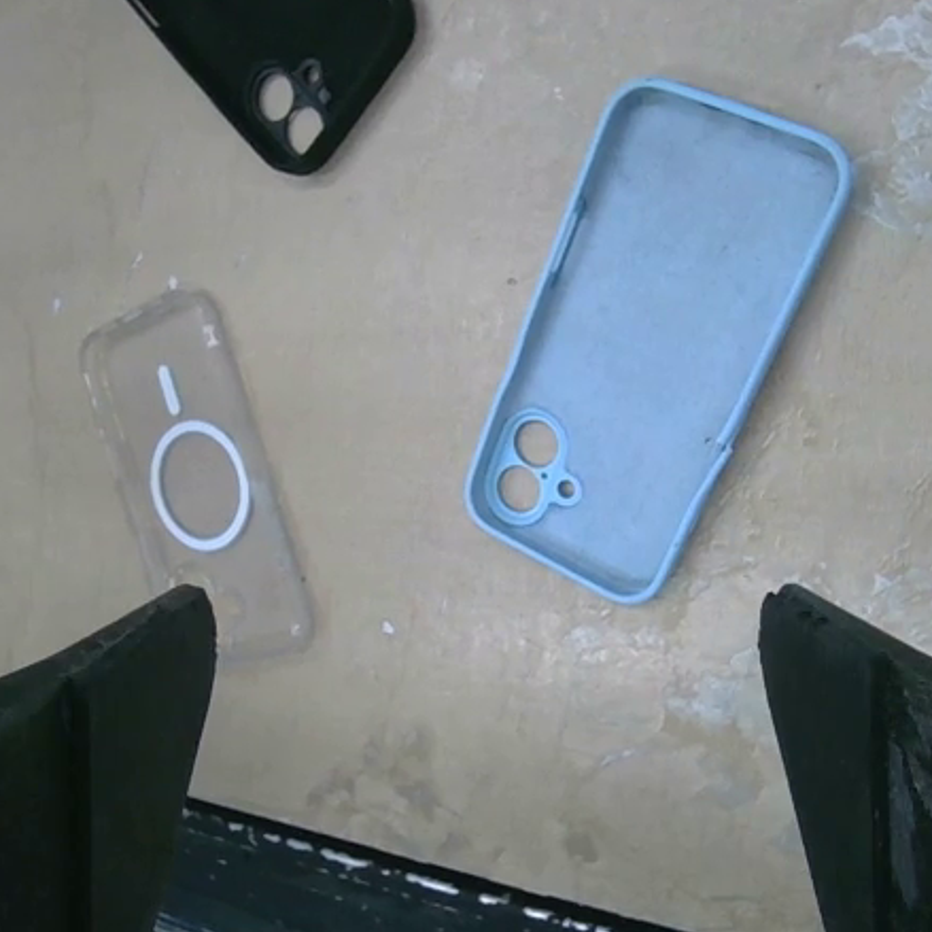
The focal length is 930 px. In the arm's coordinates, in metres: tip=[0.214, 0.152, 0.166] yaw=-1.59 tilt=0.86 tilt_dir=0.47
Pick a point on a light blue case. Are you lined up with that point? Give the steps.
Light blue case: at (708, 202)
Spot straight below the gripper: (731, 485)
Error right in the picture ≈ -0.010 m
Error up in the picture ≈ 0.085 m
Picture right, in the arm's axes = (cos(yaw), sin(yaw)) = (cos(-1.59), sin(-1.59)) = (-0.019, -1.000)
Picture up, in the arm's axes = (-sin(yaw), cos(yaw)) = (1.000, -0.019)
Move = error right · picture right + error up · picture up = -0.010 · (-0.019, -1.000) + 0.085 · (1.000, -0.019) = (0.085, 0.008) m
Target = tip + move = (0.214, 0.152) + (0.085, 0.008) = (0.299, 0.160) m
Length of the move = √(0.085² + 0.008²) = 0.085 m
Lined up (within 0.02 m)? 0.085 ≥ 0.02, so no
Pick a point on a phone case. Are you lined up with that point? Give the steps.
Phone case: at (308, 39)
Spot straight below the gripper: (731, 485)
Error right in the picture ≈ -0.151 m
Error up in the picture ≈ 0.149 m
Picture right, in the arm's axes = (cos(yaw), sin(yaw)) = (cos(-1.59), sin(-1.59)) = (-0.019, -1.000)
Picture up, in the arm's axes = (-sin(yaw), cos(yaw)) = (1.000, -0.019)
Move = error right · picture right + error up · picture up = -0.151 · (-0.019, -1.000) + 0.149 · (1.000, -0.019) = (0.152, 0.148) m
Target = tip + move = (0.214, 0.152) + (0.152, 0.148) = (0.366, 0.300) m
Length of the move = √(0.152² + 0.148²) = 0.212 m
Lined up (within 0.02 m)? 0.212 ≥ 0.02, so no
